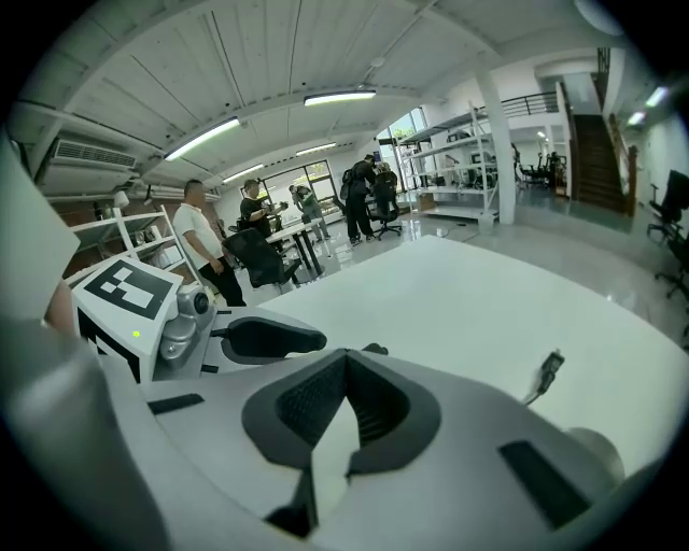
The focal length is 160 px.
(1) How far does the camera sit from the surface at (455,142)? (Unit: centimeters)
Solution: Roughly 188.1 centimeters
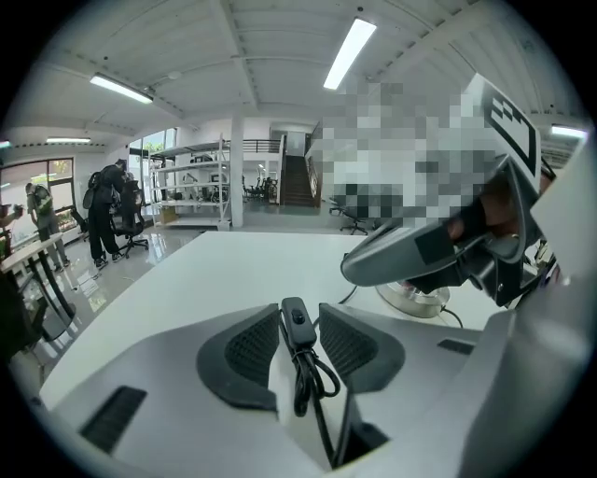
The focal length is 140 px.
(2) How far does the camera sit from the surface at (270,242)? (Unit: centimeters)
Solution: Roughly 42.1 centimeters
